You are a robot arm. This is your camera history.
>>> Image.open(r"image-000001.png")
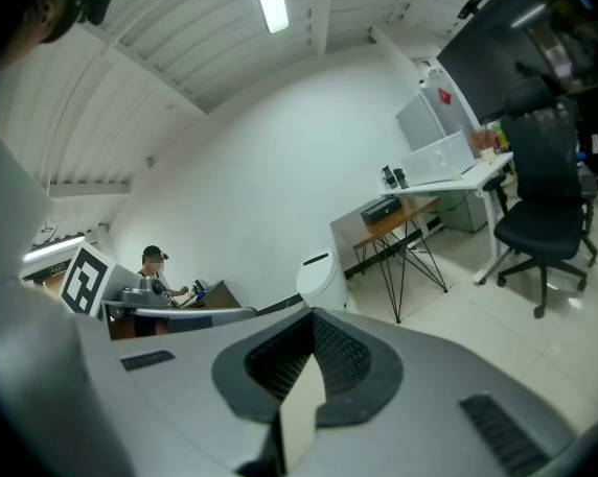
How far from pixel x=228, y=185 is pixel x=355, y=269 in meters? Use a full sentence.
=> Taking depth into account, pixel x=355, y=269 and pixel x=228, y=185 are 1.82 m apart.
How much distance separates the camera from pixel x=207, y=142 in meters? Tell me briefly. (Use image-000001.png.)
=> The camera is separated from pixel x=207, y=142 by 1.63 m.
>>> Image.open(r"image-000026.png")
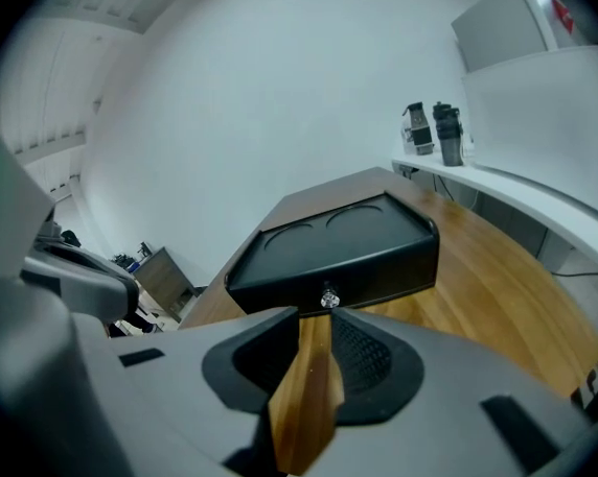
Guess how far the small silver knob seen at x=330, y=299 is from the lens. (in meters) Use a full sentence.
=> The camera is separated from the small silver knob seen at x=330, y=299 by 0.15 m.
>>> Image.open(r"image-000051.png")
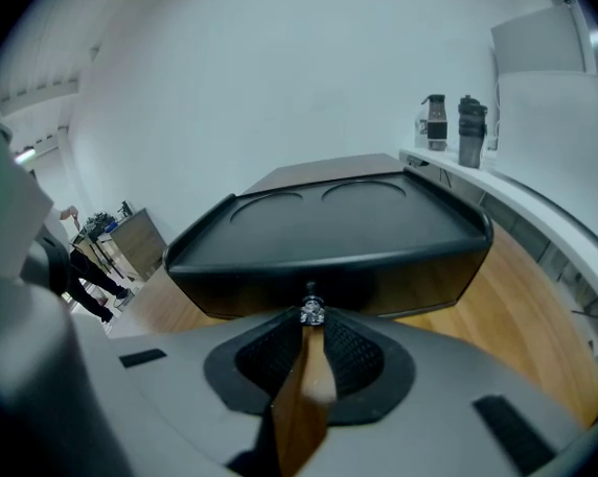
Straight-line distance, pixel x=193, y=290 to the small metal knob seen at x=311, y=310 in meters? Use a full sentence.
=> Taking depth into account, pixel x=193, y=290 and the small metal knob seen at x=311, y=310 are 0.11 m apart.
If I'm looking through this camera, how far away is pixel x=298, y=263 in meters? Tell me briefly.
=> Measured from the camera, pixel x=298, y=263 is 0.11 m away.
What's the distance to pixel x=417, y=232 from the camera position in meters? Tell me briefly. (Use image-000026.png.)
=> The distance from the camera to pixel x=417, y=232 is 0.13 m.
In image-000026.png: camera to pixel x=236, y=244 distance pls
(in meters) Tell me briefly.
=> The distance from the camera to pixel x=236, y=244 is 1.25 m.
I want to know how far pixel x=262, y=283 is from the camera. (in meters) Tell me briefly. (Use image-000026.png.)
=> Looking through the camera, pixel x=262, y=283 is about 0.17 m away.
